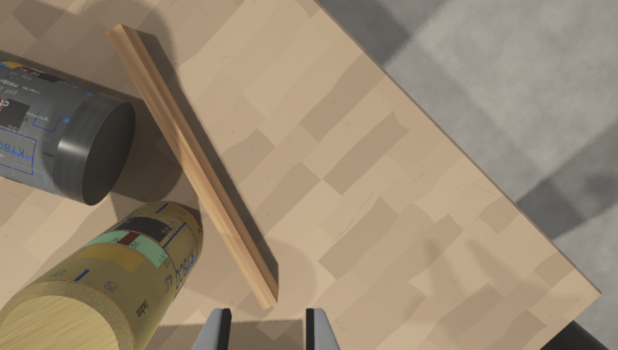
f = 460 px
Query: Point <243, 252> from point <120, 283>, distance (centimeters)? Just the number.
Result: 10.3
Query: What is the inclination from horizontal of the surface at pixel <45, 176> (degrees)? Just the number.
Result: 30
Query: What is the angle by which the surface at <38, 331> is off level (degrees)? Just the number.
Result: 0
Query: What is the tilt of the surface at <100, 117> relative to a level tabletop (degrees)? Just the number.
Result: 45
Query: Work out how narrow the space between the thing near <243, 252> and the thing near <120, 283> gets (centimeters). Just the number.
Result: 1.5
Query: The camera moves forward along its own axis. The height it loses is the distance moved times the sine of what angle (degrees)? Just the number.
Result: 80
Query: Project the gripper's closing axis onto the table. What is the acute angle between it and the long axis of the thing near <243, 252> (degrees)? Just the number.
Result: 63
